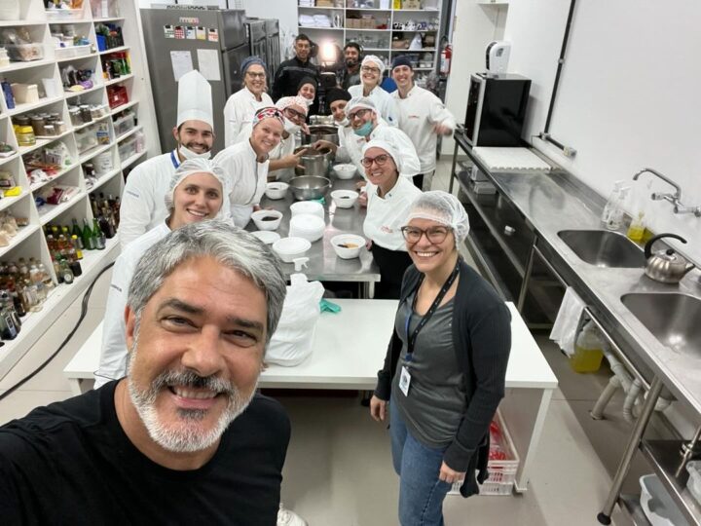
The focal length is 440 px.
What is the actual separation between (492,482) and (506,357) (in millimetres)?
1146

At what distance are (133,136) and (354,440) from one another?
4143 millimetres

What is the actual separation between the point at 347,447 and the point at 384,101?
10.3 ft

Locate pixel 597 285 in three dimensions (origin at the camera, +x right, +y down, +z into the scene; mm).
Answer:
(1218, 113, 2164)

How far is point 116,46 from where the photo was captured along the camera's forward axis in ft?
14.5

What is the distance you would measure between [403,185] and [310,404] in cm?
140

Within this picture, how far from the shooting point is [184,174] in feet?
6.26

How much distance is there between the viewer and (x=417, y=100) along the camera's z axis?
4.20m

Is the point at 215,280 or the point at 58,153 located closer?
the point at 215,280

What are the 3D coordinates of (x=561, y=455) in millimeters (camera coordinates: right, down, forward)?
(1143, 1042, 2377)

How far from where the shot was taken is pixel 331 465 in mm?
2283

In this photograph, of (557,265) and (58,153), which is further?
(58,153)

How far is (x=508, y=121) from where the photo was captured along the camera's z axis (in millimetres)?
4289

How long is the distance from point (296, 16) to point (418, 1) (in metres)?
2.21

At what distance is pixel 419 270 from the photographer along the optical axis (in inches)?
58.7

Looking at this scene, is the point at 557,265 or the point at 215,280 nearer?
the point at 215,280

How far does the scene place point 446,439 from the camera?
4.70 ft

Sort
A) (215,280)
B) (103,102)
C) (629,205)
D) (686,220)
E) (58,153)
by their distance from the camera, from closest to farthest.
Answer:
(215,280) → (686,220) → (629,205) → (58,153) → (103,102)

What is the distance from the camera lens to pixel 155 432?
779 mm

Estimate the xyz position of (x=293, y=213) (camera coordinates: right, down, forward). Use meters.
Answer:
(-0.38, -0.33, 2.96)

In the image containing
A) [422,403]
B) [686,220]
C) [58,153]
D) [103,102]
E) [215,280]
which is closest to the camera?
[215,280]

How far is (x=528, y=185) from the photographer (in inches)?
136

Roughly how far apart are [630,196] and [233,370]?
9.44ft
